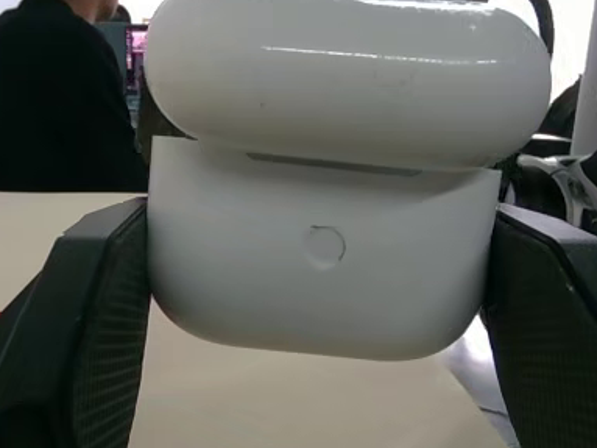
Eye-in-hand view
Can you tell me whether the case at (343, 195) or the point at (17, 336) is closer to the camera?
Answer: point at (17, 336)
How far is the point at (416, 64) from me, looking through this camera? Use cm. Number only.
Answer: 7.3
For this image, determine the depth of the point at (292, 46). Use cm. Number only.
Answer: 7.3
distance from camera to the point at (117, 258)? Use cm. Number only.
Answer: 7.8
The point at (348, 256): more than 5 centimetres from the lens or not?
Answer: yes
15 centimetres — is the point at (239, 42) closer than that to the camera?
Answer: yes
